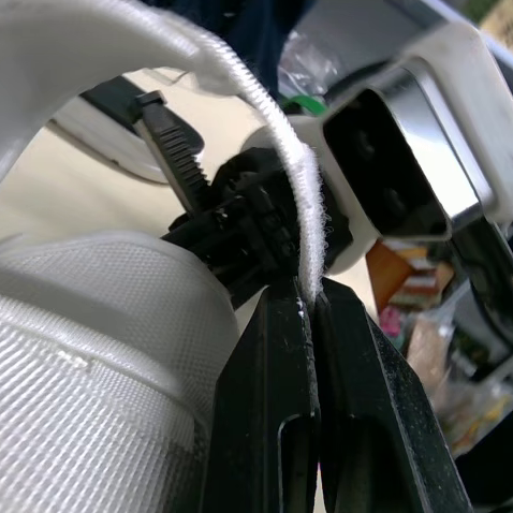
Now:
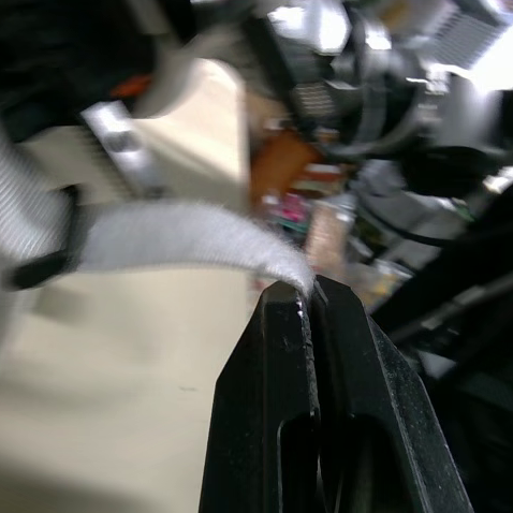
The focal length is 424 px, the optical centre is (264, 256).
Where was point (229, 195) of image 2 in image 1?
hidden
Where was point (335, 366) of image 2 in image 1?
on the gripper
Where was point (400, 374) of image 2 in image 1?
on the gripper
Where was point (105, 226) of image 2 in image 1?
hidden
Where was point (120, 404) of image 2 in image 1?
out of view
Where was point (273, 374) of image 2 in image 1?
on the gripper
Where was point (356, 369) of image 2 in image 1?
on the gripper
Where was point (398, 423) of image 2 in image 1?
on the gripper
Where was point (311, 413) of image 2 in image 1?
on the gripper
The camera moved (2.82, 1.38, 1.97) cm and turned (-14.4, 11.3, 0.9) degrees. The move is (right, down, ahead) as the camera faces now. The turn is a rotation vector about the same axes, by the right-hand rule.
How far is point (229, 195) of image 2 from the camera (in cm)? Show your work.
In image 1: hidden, so can't triangulate
Depth ≈ 27.6 cm
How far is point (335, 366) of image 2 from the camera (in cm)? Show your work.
In image 1: it moves with the camera, so can't triangulate
Depth ≈ 6.4 cm
